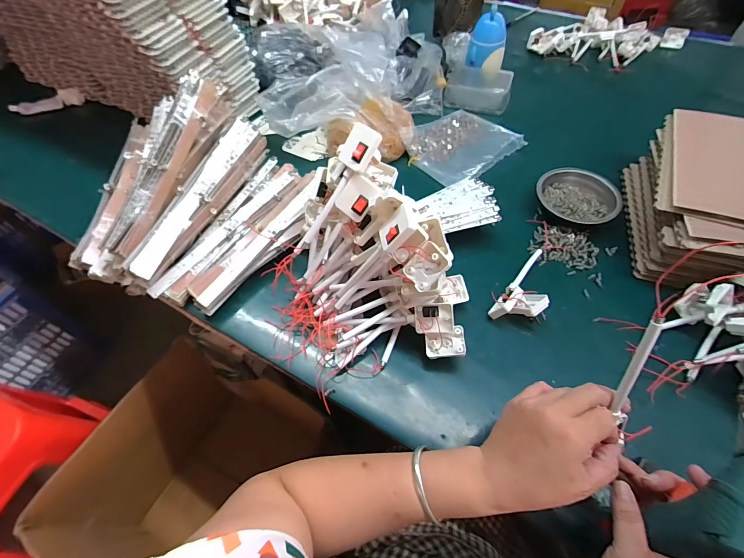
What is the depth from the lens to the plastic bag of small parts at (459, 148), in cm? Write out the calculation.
Edges: (412, 164), (506, 128)
Actual size parallel to the image plane ≈ 20.2 cm
Apparent size = √((506 − 412)² + (164 − 128)²) = 101 px
Focal length ≈ 360 px
Distance = focal length × actual size ÷ apparent size = 360 × 20.2 ÷ 101 = 72.0 cm
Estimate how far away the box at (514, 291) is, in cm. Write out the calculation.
Edges: (543, 249), (489, 317)
Actual size parallel to the image plane ≈ 12.5 cm
Apparent size = √((543 − 489)² + (317 − 249)²) = 87 px
Distance = focal length × actual size ÷ apparent size = 360 × 12.5 ÷ 87 = 51.7 cm
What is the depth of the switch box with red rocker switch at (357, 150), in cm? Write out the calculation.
Edges: (372, 129), (347, 167)
Actual size parallel to the image plane ≈ 5.2 cm
Apparent size = √((372 − 347)² + (167 − 129)²) = 45 px
Distance = focal length × actual size ÷ apparent size = 360 × 5.2 ÷ 45 = 41.6 cm
